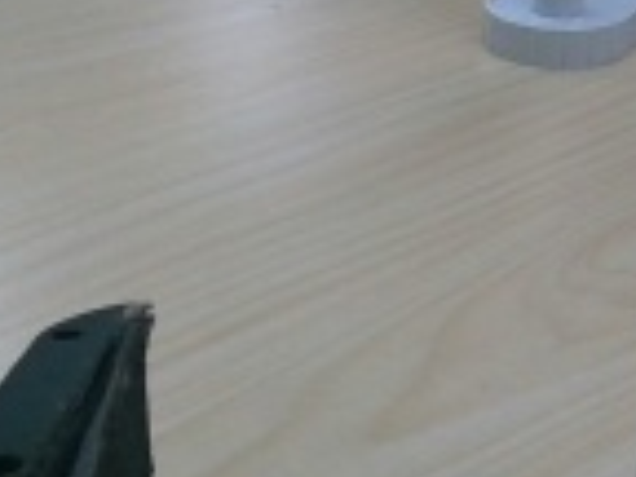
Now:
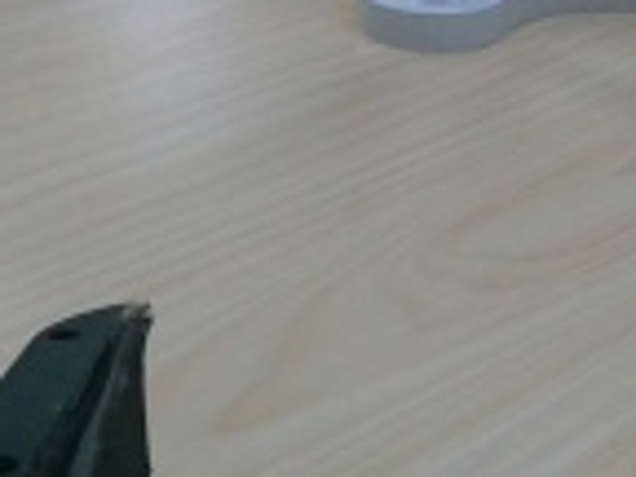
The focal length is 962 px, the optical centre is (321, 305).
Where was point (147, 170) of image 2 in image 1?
[281, 183]
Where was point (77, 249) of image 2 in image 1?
[218, 259]
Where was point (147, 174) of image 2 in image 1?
[281, 187]
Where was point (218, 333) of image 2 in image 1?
[363, 344]
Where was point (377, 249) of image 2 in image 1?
[516, 264]
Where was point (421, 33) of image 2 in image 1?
[546, 49]
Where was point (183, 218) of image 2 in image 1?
[320, 230]
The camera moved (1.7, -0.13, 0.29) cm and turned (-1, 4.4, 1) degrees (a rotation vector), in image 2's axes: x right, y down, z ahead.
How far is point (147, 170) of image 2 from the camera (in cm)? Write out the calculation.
Match in image 1: (281, 183)
Lens distortion: small
With the camera's turn undone = (281, 183) rotated by (1, -4.4, -1) degrees = (204, 166)
Parallax in x = 204 − 147 = 57 px
Pixels from centre = 204 − 321 = -117 px
Depth = (focal length × move right − pixels from centre × move ahead) / parallax = (962 × 1.7 − (-117) × 0.29) / 57 = (1635.4 − (-33.93)) / 57 = 1669.33 / 57 = 29.3 cm
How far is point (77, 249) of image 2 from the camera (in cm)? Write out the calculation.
Match in image 1: (218, 259)
Lens distortion: small
With the camera's turn undone = (218, 259) rotated by (1, -4.4, -1) degrees = (141, 244)
Parallax in x = 141 − 77 = 64 px
Pixels from centre = 141 − 321 = -180 px
Depth = (focal length × move right − pixels from centre × move ahead) / parallax = (962 × 1.7 − (-180) × 0.29) / 64 = (1635.4 − (-52.2)) / 64 = 1687.6 / 64 = 26.4 cm
